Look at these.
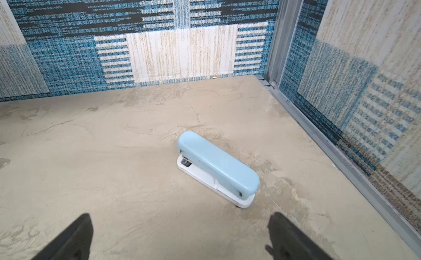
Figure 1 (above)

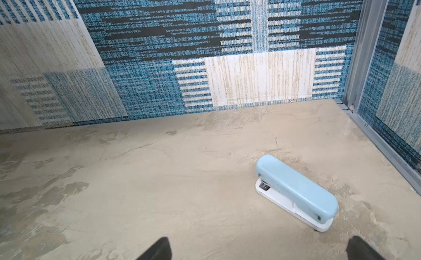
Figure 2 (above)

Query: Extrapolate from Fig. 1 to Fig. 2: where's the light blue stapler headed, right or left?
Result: right
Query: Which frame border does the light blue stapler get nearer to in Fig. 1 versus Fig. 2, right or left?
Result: left
